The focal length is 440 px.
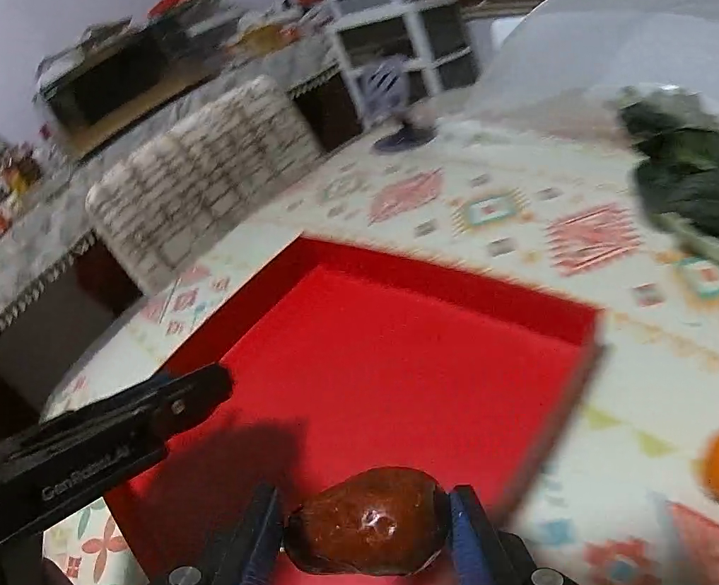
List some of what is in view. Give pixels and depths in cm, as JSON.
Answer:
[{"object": "reddish date", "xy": [367, 523], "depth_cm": 9.3}]

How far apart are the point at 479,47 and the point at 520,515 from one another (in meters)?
1.620

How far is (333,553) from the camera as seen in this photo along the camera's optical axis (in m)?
0.093

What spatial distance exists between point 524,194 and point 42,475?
1.233 ft

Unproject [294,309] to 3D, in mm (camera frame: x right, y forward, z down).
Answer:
(-48, 322, 12)

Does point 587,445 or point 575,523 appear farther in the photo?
point 587,445

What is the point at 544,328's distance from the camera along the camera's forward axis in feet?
0.731

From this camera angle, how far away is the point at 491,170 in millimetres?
402

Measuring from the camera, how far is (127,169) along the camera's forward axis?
0.585 m

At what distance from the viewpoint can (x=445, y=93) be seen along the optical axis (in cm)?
65.2

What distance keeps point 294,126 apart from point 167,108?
0.642 m

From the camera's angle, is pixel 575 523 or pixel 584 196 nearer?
pixel 575 523

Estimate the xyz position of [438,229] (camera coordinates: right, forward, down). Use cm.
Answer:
(6.3, 34.7, -5.2)

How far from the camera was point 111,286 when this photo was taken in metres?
1.470

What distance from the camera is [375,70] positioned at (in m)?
0.486

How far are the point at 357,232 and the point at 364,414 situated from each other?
0.647 ft

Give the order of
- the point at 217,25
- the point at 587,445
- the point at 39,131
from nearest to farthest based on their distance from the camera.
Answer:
the point at 587,445, the point at 39,131, the point at 217,25

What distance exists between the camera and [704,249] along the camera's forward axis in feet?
0.750
